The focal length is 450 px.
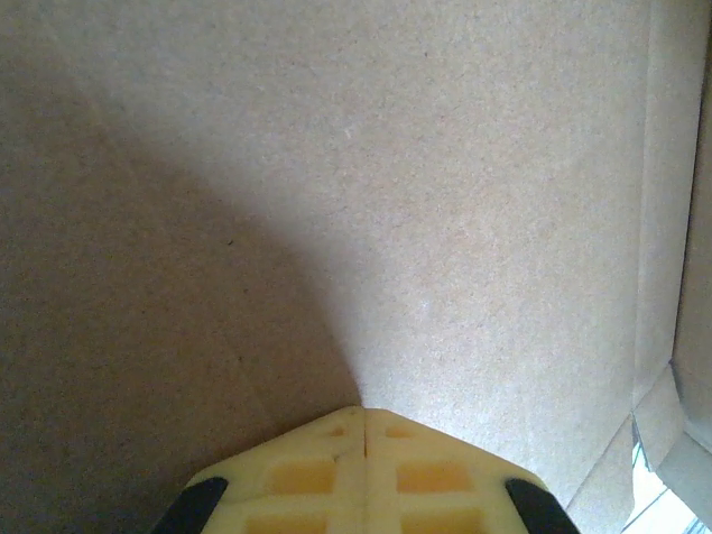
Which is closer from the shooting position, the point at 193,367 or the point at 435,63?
the point at 193,367

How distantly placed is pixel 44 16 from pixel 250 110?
0.088 ft

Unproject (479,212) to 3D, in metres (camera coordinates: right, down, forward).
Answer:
(0.031, -0.013, 0.110)

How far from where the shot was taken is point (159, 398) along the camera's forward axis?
0.066 metres

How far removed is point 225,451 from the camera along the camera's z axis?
77mm

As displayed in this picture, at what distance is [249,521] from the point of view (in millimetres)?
58

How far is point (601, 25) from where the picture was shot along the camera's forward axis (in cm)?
12.5

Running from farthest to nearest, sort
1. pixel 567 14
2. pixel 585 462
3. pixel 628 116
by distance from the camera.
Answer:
pixel 585 462, pixel 628 116, pixel 567 14

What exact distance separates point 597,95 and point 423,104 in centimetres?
7.5

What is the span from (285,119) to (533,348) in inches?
4.30

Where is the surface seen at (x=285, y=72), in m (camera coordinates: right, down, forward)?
(-0.011, -0.031, 0.070)

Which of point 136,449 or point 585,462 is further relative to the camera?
point 585,462

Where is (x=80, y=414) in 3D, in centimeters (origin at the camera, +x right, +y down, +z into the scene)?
(-3.8, 2.0, 6.0)

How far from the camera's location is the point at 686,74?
0.173 meters

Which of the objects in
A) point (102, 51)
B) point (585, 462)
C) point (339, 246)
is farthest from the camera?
point (585, 462)

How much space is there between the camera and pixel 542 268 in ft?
0.438

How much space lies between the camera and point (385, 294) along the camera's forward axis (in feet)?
0.310

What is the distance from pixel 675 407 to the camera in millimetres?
286

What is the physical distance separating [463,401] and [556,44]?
0.098 m

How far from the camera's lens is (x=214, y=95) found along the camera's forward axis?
0.212ft

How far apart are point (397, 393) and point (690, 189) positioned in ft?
0.632

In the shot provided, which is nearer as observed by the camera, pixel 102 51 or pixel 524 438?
pixel 102 51
